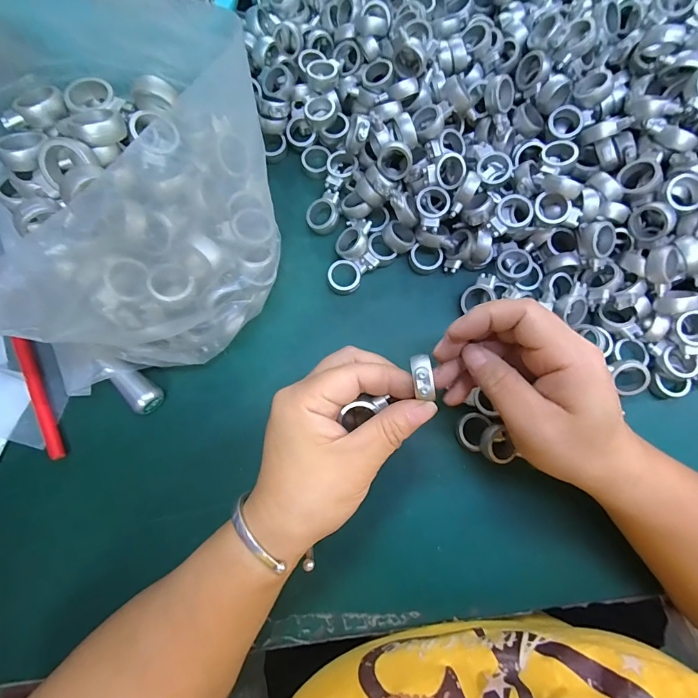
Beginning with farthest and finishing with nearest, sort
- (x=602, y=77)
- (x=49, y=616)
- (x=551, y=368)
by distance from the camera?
(x=602, y=77), (x=49, y=616), (x=551, y=368)

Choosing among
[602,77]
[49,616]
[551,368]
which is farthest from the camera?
[602,77]

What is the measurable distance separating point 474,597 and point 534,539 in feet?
0.187

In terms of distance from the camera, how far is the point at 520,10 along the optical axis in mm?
327

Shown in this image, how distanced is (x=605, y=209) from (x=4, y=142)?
1.225 ft

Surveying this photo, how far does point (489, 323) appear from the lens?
20.5cm

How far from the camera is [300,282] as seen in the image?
306 millimetres

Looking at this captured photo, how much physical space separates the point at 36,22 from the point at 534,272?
326mm

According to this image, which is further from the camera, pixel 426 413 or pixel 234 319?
pixel 234 319

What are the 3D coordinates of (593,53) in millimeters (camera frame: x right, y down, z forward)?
(191, -232, 301)

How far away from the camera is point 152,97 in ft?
0.695

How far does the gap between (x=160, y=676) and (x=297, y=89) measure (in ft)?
1.312

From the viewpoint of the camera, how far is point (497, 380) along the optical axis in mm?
209

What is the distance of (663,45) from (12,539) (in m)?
0.576

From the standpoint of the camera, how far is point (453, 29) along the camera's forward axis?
318mm

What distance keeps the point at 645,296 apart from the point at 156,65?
0.344 meters

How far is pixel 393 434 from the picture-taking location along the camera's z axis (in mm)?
199

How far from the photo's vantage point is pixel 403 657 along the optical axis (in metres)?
0.212

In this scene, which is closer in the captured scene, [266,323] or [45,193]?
[45,193]

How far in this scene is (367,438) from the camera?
0.195m

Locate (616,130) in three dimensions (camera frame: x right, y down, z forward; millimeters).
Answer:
(195, -159, 280)

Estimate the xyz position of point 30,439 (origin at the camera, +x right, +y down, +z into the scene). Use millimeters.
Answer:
(-226, 64, 272)
